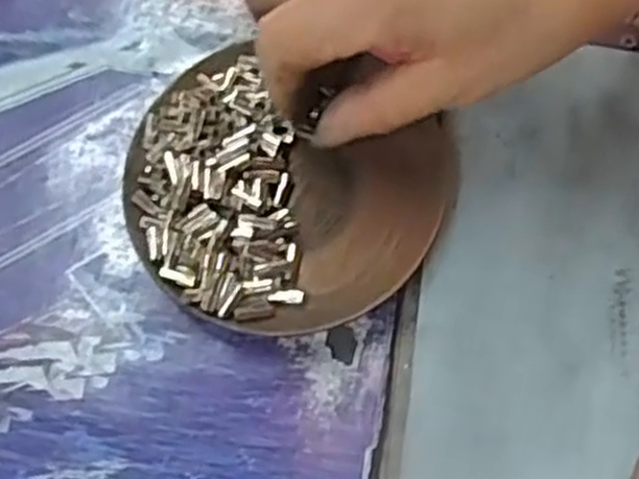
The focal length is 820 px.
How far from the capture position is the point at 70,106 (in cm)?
33.2

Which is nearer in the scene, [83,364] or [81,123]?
[83,364]

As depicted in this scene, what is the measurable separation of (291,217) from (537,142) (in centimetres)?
9.9

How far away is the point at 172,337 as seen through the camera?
300 millimetres

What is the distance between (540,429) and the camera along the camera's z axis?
27.8cm

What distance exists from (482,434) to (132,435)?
0.12 meters

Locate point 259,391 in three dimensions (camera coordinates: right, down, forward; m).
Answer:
(-0.021, 0.054, 0.293)

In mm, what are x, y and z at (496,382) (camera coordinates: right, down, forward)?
(62, 50, 285)

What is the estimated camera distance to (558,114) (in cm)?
31.5

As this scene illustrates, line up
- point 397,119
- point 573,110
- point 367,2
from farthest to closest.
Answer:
point 573,110, point 397,119, point 367,2

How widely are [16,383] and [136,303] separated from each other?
5.0 cm

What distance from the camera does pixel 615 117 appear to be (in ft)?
1.03

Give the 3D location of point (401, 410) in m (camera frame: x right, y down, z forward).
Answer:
(0.029, 0.061, 0.290)

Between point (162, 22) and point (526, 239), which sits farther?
point (162, 22)

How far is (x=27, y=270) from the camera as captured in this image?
310mm

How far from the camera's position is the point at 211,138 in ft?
1.00

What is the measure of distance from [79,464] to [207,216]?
0.318 ft

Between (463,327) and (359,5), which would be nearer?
(359,5)

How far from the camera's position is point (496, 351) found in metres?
0.29

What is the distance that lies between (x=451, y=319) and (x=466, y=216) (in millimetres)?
40

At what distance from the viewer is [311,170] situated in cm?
31.6

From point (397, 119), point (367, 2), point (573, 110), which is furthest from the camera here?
point (573, 110)

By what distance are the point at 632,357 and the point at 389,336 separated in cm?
8.5
